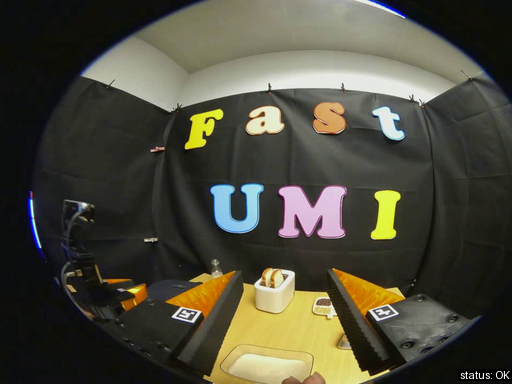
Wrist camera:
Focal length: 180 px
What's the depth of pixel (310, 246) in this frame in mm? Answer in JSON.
{"value_mm": 835}
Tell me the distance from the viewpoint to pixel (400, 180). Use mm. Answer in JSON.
{"value_mm": 710}
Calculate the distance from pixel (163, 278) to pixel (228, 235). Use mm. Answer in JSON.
{"value_mm": 664}
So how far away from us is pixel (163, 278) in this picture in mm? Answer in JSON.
{"value_mm": 972}
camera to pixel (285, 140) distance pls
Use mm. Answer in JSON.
{"value_mm": 931}
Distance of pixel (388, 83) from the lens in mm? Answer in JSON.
{"value_mm": 800}
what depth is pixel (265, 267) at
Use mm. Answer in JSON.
{"value_mm": 902}
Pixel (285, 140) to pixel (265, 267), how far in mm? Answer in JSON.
{"value_mm": 837}
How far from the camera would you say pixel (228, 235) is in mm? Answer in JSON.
{"value_mm": 989}
